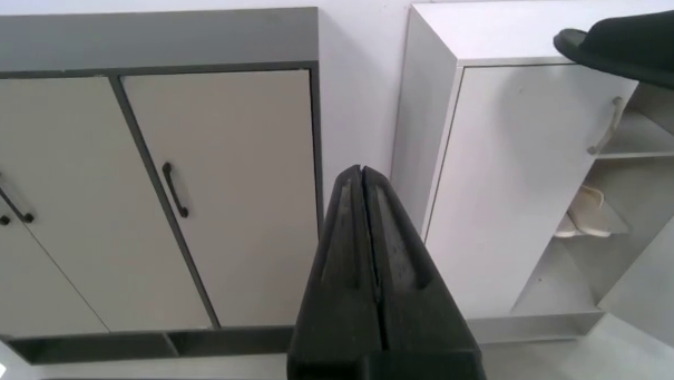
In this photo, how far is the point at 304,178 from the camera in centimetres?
53.7

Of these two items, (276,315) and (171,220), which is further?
(276,315)

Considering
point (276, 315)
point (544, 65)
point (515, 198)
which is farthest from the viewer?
point (276, 315)

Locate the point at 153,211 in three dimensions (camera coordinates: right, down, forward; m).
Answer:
(-0.287, 0.033, 0.562)

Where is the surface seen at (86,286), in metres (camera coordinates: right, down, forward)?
(-0.475, 0.184, 0.676)

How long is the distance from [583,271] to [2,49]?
1.171 meters

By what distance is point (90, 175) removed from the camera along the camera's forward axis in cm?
51.4

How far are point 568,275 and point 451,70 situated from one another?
0.697 m

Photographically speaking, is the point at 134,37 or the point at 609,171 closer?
the point at 134,37

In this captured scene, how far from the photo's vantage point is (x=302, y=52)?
0.454 metres

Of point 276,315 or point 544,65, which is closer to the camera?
point 544,65

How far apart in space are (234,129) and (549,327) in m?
0.882

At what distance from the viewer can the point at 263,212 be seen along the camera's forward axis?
22.65 inches

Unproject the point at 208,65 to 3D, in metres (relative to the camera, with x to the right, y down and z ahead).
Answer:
(-0.153, -0.149, 0.433)

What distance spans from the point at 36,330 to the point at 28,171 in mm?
472

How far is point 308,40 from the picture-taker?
0.489 m

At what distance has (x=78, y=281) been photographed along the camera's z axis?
663 millimetres

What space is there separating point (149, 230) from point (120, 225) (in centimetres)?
4.4

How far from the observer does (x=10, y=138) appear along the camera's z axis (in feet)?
1.543

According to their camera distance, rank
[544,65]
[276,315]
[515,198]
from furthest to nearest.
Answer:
[276,315], [515,198], [544,65]

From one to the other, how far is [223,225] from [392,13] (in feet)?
1.512

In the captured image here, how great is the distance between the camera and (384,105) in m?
0.744

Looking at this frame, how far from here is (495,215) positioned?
1.955 ft
